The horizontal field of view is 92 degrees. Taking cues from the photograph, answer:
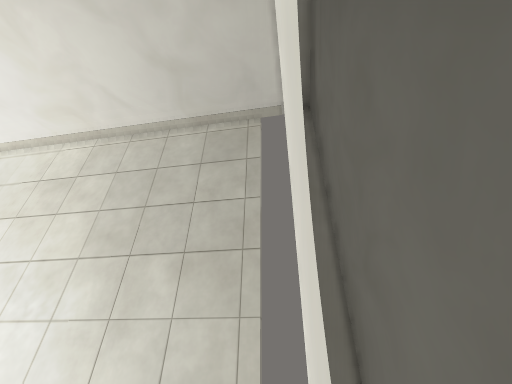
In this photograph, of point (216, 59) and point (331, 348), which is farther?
point (216, 59)

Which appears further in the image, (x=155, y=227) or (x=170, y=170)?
(x=170, y=170)

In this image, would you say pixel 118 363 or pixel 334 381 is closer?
pixel 334 381

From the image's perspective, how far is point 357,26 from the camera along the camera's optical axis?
25.90 inches

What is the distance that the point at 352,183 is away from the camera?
0.86 metres

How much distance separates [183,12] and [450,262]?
5.735 feet

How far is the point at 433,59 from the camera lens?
34.5 cm

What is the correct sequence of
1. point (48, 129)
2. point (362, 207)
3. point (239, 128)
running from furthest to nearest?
point (48, 129) → point (239, 128) → point (362, 207)

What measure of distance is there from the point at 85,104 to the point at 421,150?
235.3 centimetres

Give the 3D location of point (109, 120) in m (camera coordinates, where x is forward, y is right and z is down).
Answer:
(2.102, -1.243, -0.607)

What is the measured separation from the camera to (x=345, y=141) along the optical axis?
0.91 metres

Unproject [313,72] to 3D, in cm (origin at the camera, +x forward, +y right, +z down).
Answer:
(162.4, 37.7, -78.3)

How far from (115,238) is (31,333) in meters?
0.61

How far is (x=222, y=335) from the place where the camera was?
116.6 centimetres

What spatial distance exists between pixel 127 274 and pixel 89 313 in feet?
0.83

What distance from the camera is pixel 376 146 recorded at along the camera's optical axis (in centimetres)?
59.5

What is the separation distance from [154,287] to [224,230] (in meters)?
0.49

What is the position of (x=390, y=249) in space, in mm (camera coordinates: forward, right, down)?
(564, 306, 131)

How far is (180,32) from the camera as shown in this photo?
5.068 ft

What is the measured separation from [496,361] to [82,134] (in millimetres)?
2763

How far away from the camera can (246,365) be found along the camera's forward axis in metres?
1.08

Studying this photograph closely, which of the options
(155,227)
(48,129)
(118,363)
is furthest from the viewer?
(48,129)

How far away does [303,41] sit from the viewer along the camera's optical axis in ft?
5.36
